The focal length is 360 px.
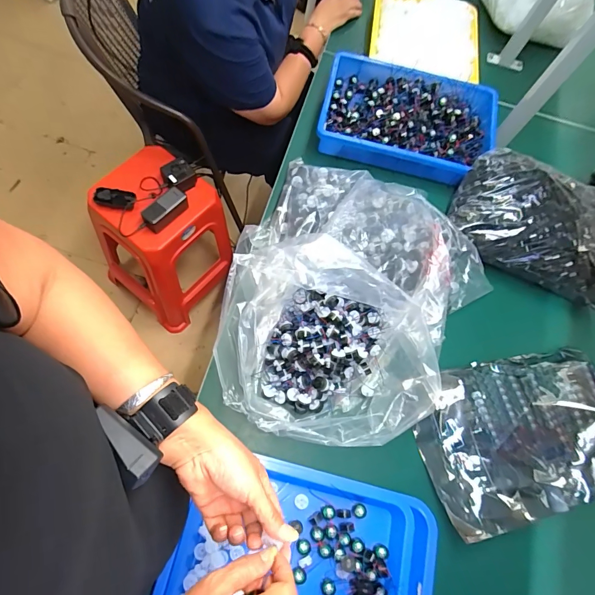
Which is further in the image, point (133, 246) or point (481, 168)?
point (133, 246)

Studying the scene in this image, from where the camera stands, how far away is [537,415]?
2.085 ft

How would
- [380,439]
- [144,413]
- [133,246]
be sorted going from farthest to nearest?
[133,246] → [380,439] → [144,413]

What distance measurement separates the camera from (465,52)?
3.395 ft

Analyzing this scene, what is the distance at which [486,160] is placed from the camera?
78.5 centimetres

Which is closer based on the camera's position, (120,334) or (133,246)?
(120,334)

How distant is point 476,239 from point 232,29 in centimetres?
62.8

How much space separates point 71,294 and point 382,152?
28.02 inches

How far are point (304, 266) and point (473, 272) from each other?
388 mm

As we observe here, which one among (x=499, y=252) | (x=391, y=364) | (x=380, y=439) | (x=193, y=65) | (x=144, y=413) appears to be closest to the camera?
(x=144, y=413)

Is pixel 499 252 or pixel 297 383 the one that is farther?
pixel 499 252

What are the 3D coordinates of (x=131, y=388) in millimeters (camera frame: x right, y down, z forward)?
(-145, 80, 289)

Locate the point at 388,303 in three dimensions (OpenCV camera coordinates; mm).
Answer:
(124, 13, 527)

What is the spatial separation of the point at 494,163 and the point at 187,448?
0.772 m

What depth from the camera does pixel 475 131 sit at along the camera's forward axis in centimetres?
85.2

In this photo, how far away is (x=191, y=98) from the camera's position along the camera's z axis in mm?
942

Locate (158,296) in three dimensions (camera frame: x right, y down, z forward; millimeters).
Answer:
(-499, 4, 1224)

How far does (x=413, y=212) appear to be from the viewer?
0.705 meters

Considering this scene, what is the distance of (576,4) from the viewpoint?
104.3cm

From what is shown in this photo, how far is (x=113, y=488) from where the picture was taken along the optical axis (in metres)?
0.229

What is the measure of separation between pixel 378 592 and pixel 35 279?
1.954ft

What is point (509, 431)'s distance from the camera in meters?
0.628

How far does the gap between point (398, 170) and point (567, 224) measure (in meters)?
0.330
